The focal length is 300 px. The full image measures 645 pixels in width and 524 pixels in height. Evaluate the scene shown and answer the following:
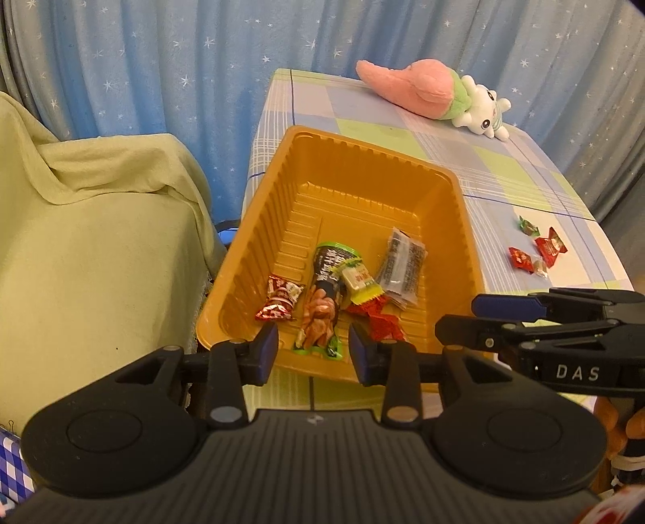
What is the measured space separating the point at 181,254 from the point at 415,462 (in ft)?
2.506

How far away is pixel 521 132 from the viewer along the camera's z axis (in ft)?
2.362

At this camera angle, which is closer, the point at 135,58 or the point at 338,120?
the point at 338,120

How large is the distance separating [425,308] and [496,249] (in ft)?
0.573

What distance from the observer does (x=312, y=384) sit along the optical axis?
0.742 feet

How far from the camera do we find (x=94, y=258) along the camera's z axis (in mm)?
604

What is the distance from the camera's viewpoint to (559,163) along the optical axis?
2.803 feet

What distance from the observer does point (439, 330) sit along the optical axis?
0.566 ft

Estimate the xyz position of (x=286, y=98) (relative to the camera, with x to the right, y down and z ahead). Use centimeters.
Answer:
(-5.3, -29.8, 51.5)

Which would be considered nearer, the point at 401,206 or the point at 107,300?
the point at 401,206

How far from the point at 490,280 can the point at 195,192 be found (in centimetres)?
74.0

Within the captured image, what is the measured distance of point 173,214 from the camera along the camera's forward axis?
2.430 feet

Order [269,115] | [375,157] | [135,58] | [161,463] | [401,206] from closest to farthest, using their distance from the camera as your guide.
[161,463] → [375,157] → [401,206] → [269,115] → [135,58]

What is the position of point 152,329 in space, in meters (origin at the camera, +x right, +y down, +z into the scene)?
(-0.342, 0.156, 0.557)

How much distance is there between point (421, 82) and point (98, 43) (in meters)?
0.851

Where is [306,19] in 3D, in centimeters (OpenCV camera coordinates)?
(-1.9, -57.6, 56.6)

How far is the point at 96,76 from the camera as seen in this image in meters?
0.584

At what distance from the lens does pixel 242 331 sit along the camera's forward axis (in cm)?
21.7

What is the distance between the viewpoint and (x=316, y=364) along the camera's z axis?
0.175 metres

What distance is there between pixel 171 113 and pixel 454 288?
858mm

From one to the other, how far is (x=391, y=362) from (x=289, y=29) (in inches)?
30.70

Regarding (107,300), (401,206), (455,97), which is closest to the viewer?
(401,206)

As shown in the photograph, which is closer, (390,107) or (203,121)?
(390,107)
